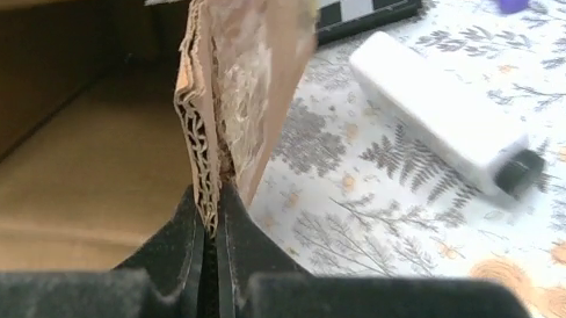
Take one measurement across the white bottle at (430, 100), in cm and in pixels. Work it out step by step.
Actual size ~ 17.9 cm
Edge pixels: (361, 46), (533, 182)
Size in the image = sqrt((533 - 361)**2 + (182 - 46)**2) = 219 px
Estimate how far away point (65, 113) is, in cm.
31.5
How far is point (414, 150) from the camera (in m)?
0.434
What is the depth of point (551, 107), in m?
0.385
